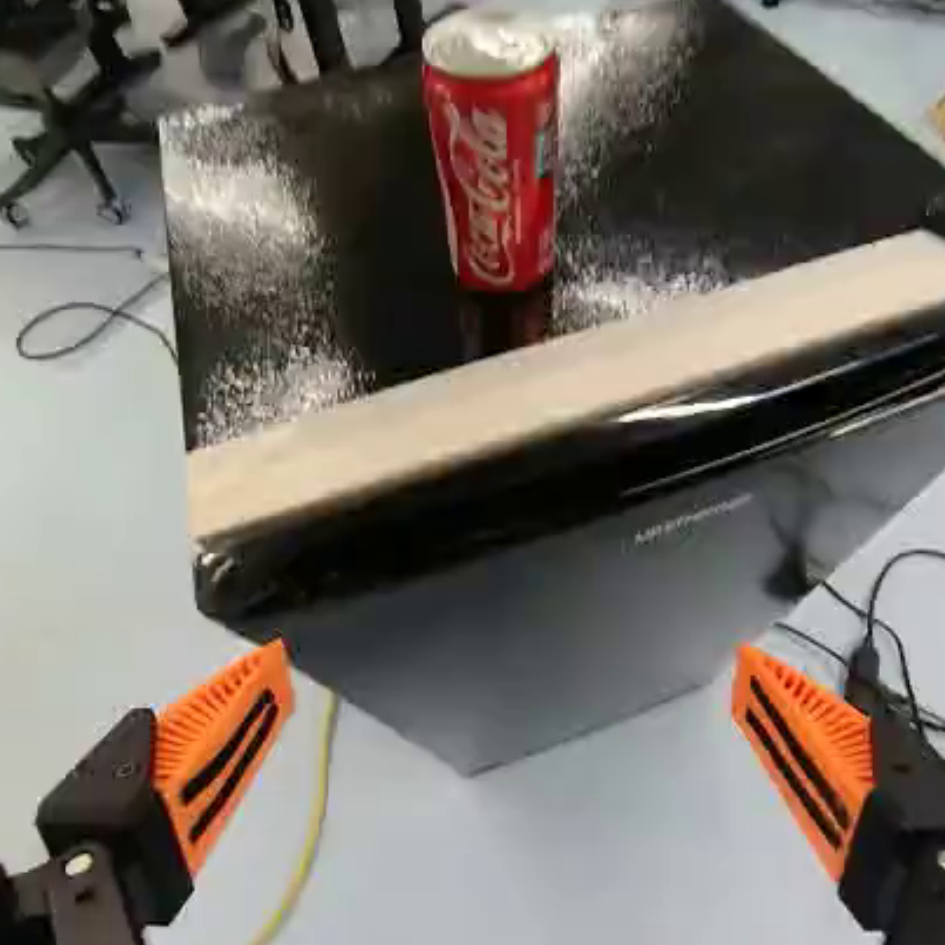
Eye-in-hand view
true width of the red can at 493,165 - 5.7 centimetres
range to the red can at 493,165 - 25.0 centimetres
